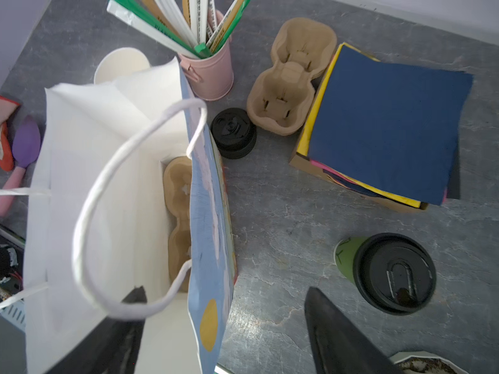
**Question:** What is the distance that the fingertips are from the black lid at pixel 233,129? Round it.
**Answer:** approx. 32 cm

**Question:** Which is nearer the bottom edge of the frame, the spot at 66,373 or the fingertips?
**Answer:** the spot at 66,373

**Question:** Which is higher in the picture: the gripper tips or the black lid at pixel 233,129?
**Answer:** the black lid at pixel 233,129

